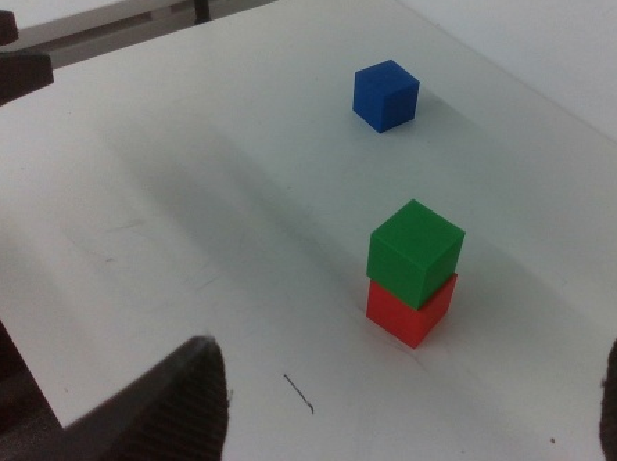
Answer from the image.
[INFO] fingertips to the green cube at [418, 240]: 32.9 centimeters
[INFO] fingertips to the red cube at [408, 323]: 36.7 centimeters
